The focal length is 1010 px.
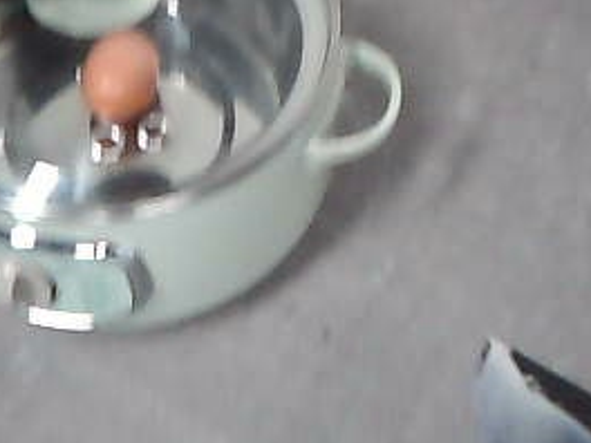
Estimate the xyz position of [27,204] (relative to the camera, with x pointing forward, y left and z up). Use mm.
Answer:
(448, 121, 7)

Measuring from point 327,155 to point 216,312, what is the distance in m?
0.13

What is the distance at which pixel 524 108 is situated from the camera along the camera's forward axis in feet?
2.15

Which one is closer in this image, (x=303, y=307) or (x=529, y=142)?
(x=303, y=307)

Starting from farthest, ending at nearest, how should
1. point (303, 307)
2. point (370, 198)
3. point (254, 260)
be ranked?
point (370, 198), point (303, 307), point (254, 260)

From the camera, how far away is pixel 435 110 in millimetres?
653

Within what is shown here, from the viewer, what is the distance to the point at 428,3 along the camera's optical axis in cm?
69.9

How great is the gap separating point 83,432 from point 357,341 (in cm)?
15.7

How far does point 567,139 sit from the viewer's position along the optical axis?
2.115 ft

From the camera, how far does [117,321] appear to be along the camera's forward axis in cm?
51.9

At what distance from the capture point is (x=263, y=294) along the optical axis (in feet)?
1.90

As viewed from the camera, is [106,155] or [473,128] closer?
[106,155]

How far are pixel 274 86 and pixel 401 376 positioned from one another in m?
0.17

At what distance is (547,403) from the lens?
0.12 metres

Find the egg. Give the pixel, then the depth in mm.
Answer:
(119, 74), 543 mm

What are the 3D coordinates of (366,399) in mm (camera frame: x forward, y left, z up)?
(551, -37, -95)

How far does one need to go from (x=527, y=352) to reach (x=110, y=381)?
0.744 feet

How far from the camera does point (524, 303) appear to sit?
58.6 centimetres
